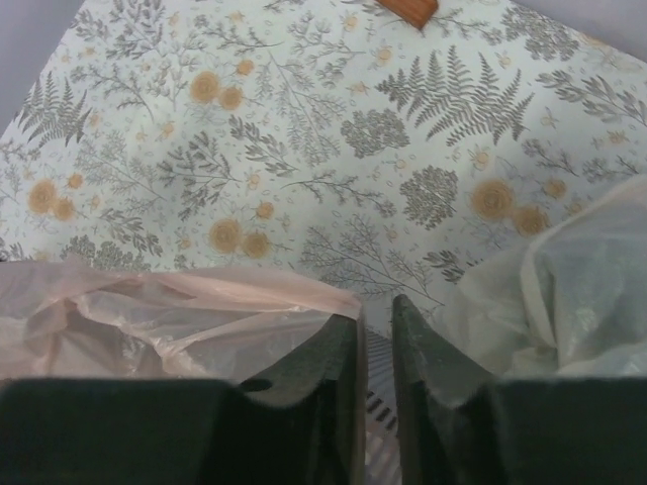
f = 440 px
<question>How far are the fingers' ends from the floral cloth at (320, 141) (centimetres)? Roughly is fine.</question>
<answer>around 35 centimetres</answer>
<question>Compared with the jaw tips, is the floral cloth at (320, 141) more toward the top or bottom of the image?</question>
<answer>top</answer>
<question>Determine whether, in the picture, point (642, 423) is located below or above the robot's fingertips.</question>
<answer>below</answer>
